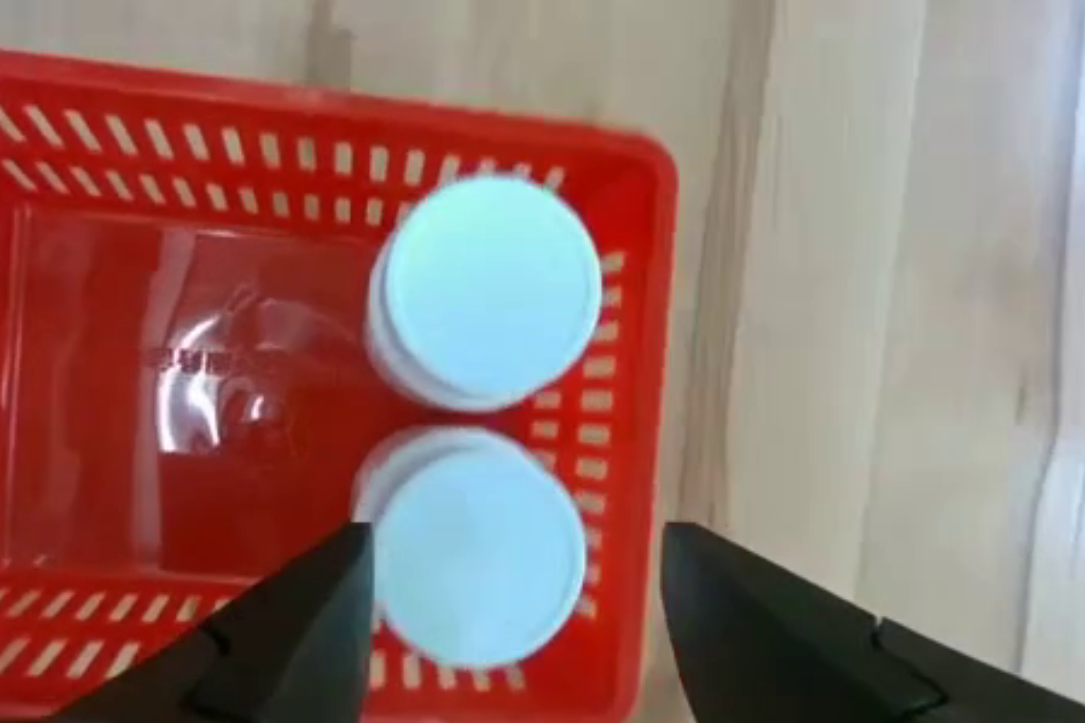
Find the depth of the red basket located at (x=76, y=407). Report lengths in centimetres.
18.2 centimetres.
Compute the depth of the round cap located at (x=491, y=262) in camera coordinates. Report lengths in centimetres.
13.2 centimetres.
how wide would u say the round cap located at (x=491, y=262) is
Report lengths in centimetres.
3.7 centimetres.
